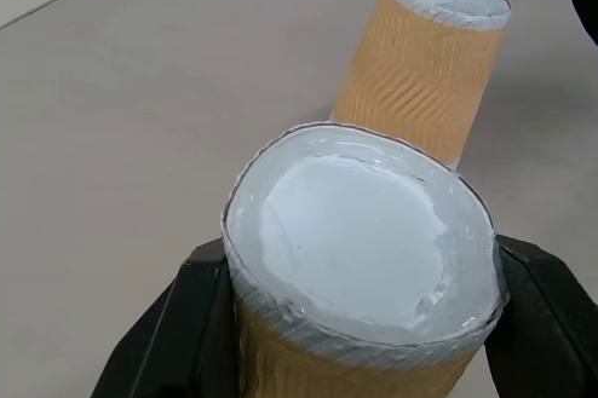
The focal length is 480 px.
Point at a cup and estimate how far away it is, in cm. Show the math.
Position in the image: (415, 82)
Edge pixels: (364, 34), (485, 82)
Span in pixels = √((485 − 364)² + (82 − 34)²) = 130 px
Actual span ≈ 5.4 cm
Depth = focal length × actual span ÷ span in pixels = 480 × 5.4 ÷ 130 = 19.9 cm
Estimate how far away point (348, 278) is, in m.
0.08
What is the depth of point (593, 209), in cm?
24.6
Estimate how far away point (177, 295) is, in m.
0.07
